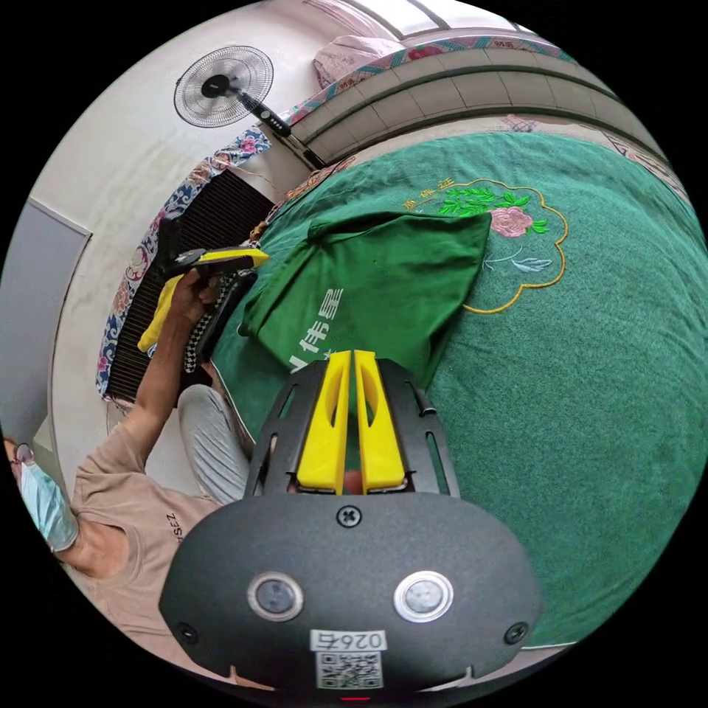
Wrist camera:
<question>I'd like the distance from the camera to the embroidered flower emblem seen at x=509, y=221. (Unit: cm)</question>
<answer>About 22 cm</answer>
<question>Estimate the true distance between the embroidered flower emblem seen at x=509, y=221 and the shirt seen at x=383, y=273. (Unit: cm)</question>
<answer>About 22 cm</answer>
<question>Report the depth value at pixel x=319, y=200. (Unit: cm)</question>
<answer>About 67 cm</answer>
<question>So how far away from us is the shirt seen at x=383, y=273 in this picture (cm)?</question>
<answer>About 31 cm</answer>
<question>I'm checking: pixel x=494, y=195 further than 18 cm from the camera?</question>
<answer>Yes</answer>
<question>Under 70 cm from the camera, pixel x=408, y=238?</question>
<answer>Yes</answer>
